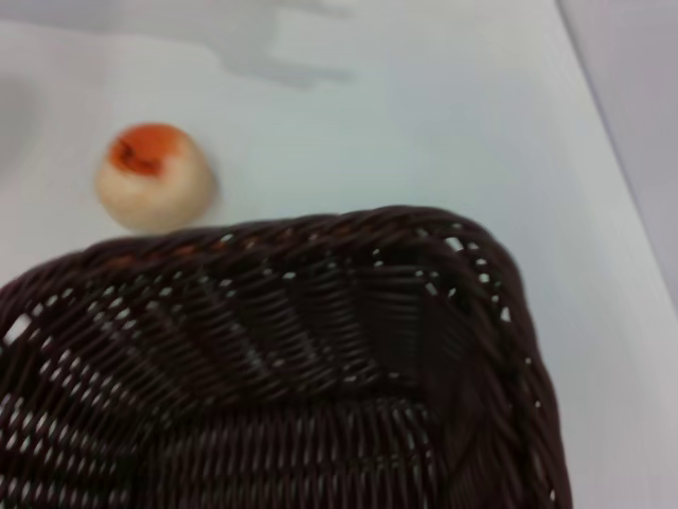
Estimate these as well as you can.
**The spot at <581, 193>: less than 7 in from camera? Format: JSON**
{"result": false}

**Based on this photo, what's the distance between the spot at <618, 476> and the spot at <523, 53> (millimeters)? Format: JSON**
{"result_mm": 309}

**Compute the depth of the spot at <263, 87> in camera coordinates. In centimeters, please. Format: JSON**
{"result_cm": 46.2}

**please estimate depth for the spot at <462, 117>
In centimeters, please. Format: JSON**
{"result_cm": 45.4}

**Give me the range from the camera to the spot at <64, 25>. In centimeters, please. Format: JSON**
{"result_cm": 48.2}

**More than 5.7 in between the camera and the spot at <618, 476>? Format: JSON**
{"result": true}

